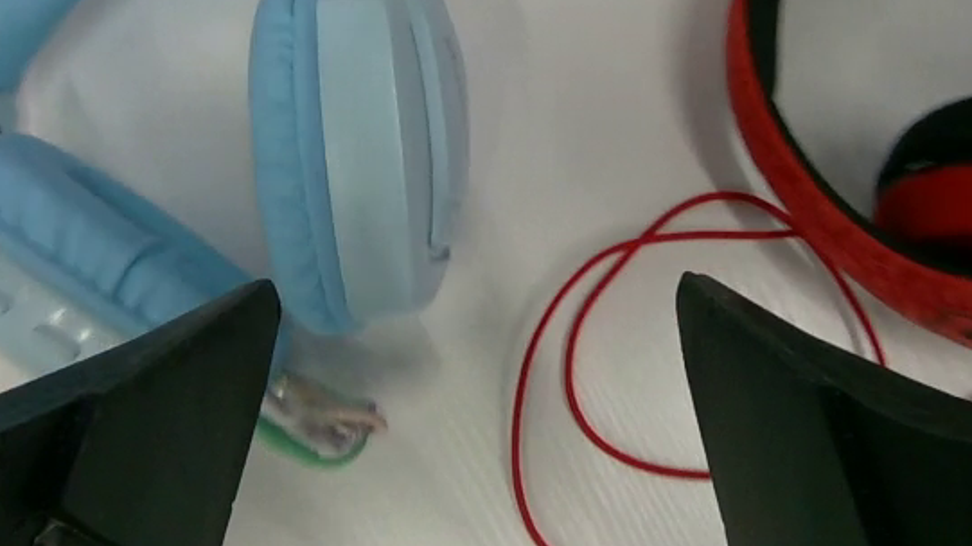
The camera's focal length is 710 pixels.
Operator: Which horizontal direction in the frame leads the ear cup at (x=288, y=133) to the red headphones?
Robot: Right.
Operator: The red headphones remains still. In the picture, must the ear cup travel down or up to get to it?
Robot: Down.
